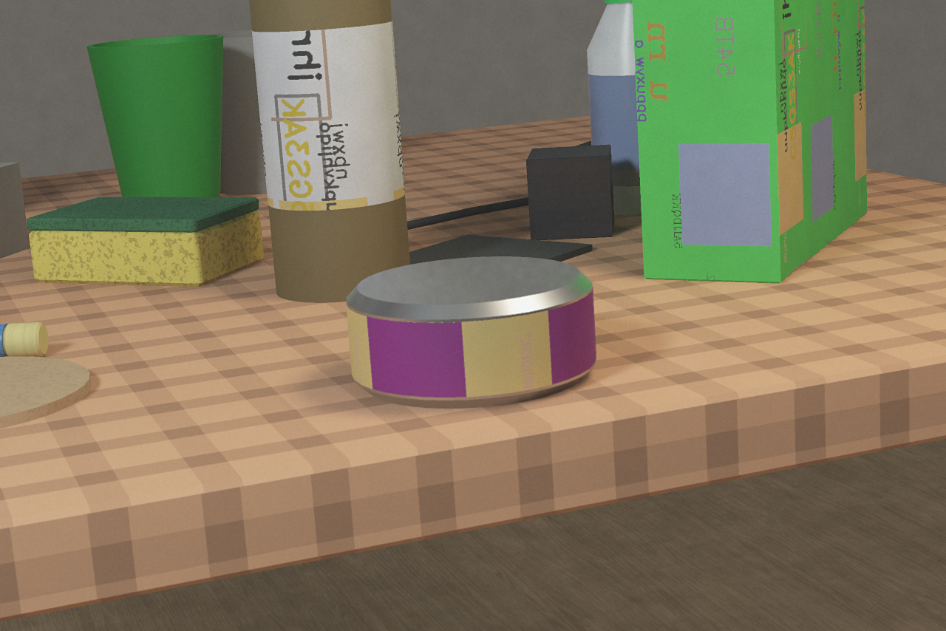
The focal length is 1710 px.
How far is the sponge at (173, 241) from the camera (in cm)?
80.3
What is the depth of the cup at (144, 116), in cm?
95.6
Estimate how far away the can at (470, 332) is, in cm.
57.7
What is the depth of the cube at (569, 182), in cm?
85.5
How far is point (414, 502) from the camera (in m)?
0.523
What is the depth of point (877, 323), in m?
0.633
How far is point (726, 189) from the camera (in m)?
0.709
